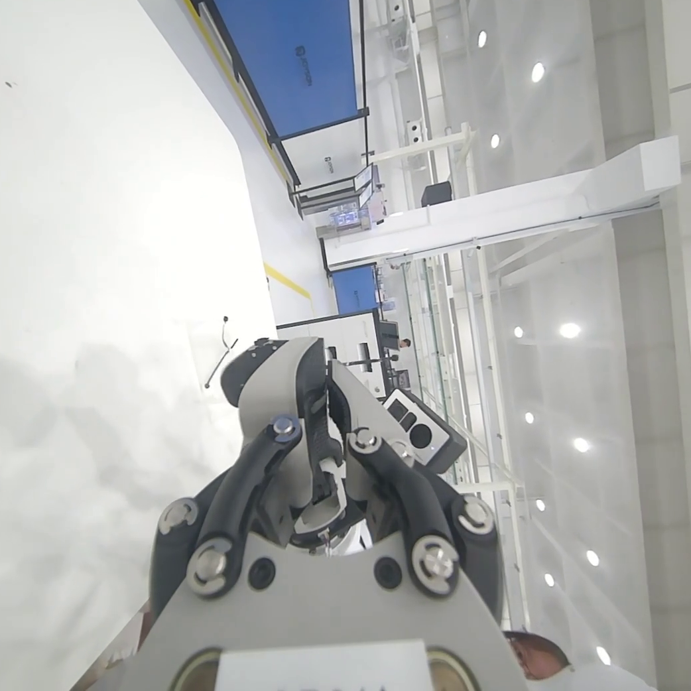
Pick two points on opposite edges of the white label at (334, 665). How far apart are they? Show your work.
Actual size ≈ 3.3 cm
Edge pixels: (219, 665), (427, 665)
Apparent size = 427 − 219 = 208 px
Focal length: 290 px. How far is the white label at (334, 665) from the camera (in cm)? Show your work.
Distance = focal length × actual size / apparent size = 290 × 3.3 / 208 = 4.6 cm
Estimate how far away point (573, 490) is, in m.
3.307
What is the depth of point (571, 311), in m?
3.076
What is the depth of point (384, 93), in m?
3.580
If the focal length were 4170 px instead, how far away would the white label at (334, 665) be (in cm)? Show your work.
Distance = focal length × actual size / apparent size = 4170 × 3.3 / 208 = 66.2 cm
